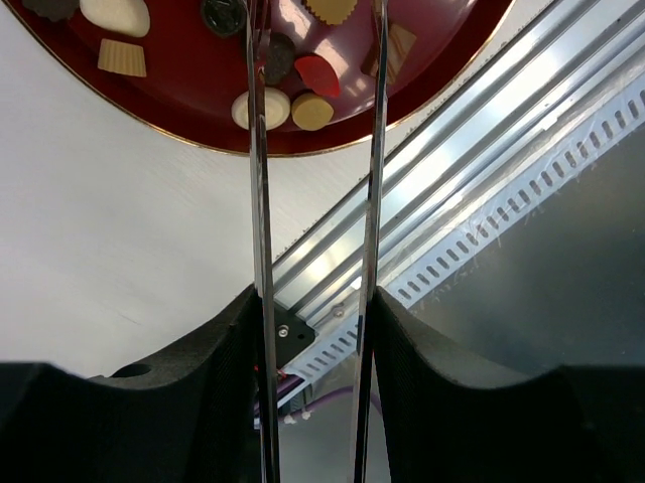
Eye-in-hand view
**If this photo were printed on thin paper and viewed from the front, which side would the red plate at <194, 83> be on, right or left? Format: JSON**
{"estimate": "left"}

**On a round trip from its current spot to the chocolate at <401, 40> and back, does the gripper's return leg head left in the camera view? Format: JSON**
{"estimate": "yes"}

